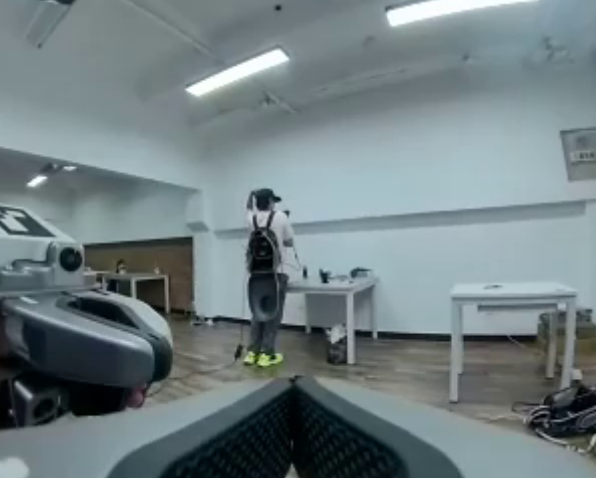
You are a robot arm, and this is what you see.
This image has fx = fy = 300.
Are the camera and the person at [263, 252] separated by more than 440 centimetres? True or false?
false
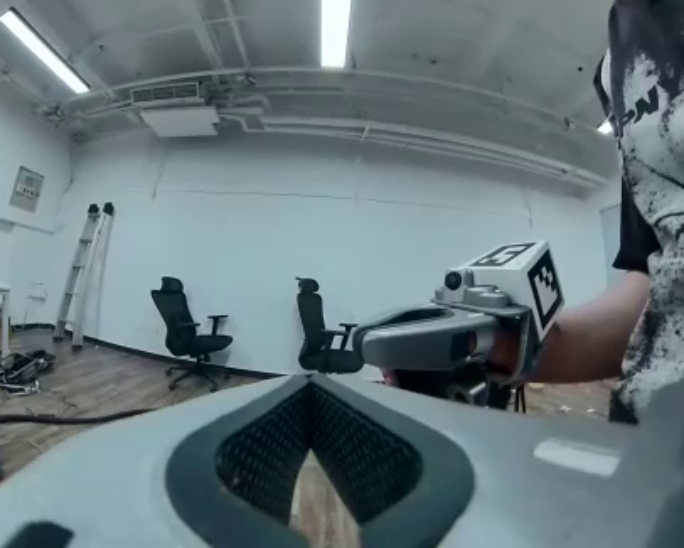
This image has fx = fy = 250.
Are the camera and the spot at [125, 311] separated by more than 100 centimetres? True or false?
true
